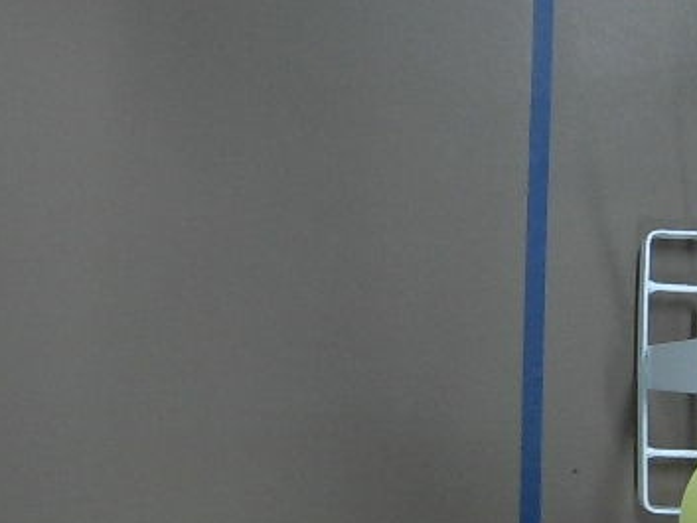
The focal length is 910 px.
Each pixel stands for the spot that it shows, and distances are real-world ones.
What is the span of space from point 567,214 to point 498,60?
8.6 centimetres

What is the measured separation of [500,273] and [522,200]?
0.038 metres

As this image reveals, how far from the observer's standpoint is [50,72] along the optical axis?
1.635ft

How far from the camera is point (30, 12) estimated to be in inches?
19.86

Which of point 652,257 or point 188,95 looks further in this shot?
point 188,95

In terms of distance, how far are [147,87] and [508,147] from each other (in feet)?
0.634

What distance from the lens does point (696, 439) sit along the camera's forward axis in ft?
1.405

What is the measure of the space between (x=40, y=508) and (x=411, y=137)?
0.271 meters

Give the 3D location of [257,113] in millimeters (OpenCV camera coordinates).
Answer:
(-48, -77, 480)

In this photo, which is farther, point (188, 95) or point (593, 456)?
point (188, 95)

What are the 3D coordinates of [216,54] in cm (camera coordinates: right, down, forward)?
(-7.0, -11.0, 48.7)

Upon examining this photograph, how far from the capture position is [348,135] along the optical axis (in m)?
0.472

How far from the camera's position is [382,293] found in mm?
459

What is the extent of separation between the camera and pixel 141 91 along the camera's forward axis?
490 mm

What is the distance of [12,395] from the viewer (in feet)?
1.565

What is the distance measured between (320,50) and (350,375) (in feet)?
0.558

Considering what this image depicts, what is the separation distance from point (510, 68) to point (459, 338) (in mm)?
139

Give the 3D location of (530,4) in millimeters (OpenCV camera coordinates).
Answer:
(92, -130, 469)

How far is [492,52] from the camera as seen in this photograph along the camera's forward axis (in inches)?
18.44

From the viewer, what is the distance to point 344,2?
48.2 centimetres

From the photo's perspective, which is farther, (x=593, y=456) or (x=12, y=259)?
(x=12, y=259)
